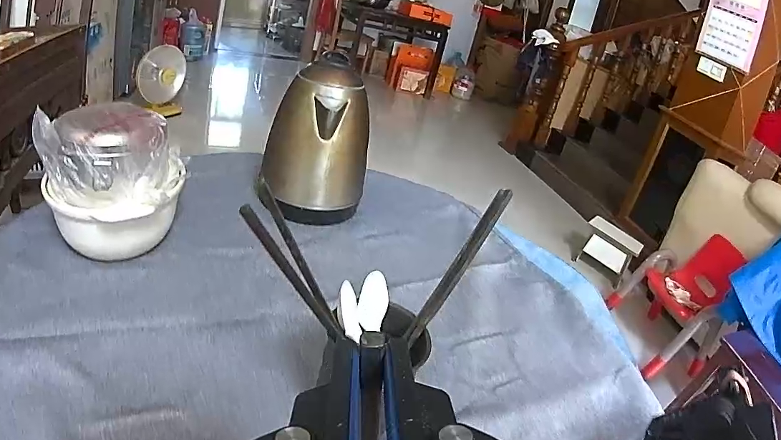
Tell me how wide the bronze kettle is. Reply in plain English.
Something like 135 millimeters.
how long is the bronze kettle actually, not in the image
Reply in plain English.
241 millimeters, roughly.
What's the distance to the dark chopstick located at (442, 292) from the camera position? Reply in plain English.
It's about 335 millimeters away.
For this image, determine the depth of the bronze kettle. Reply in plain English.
Roughly 573 millimeters.
